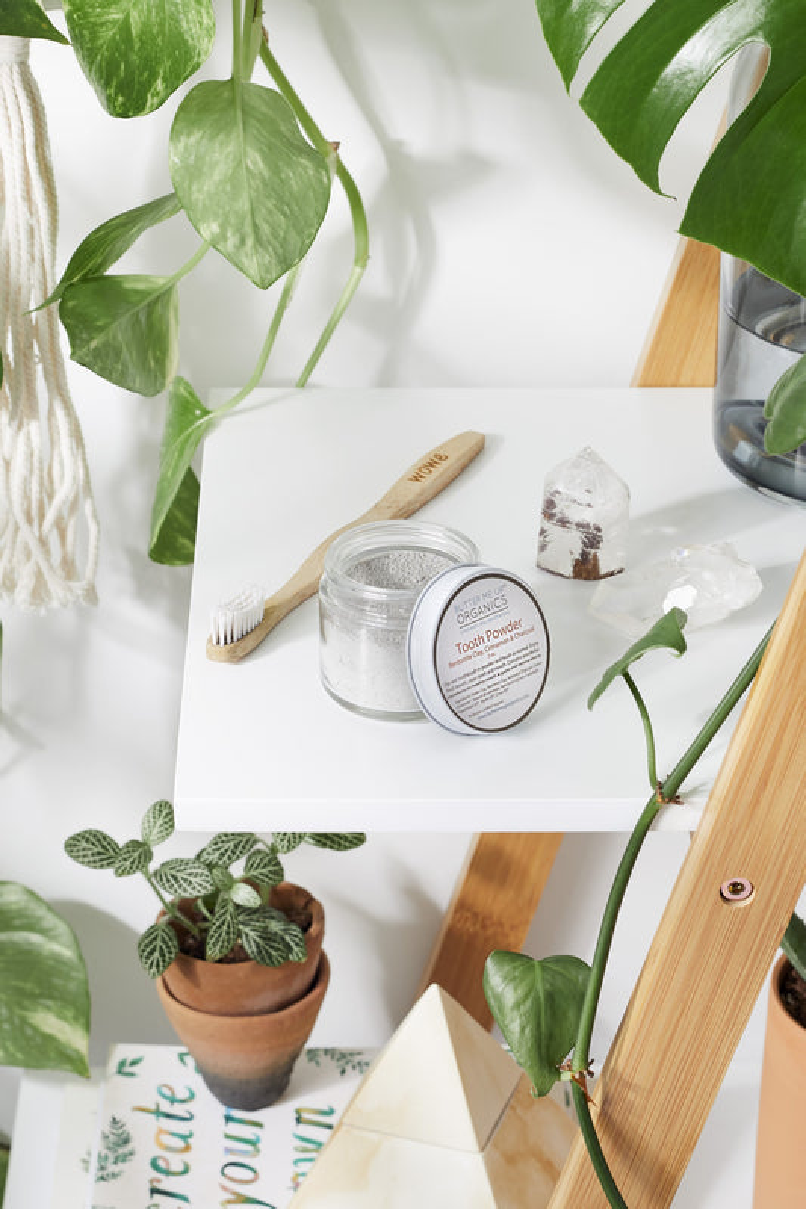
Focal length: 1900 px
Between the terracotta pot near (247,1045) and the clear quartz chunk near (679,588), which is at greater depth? The terracotta pot is the farther one.
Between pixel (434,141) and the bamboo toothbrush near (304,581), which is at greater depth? Pixel (434,141) is the farther one.
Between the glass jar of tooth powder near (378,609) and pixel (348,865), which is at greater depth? Pixel (348,865) is the farther one.
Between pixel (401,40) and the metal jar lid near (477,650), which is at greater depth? Pixel (401,40) is the farther one.
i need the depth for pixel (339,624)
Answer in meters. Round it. I'd say 0.72 meters.
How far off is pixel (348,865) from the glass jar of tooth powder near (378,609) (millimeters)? 471 millimeters or so.
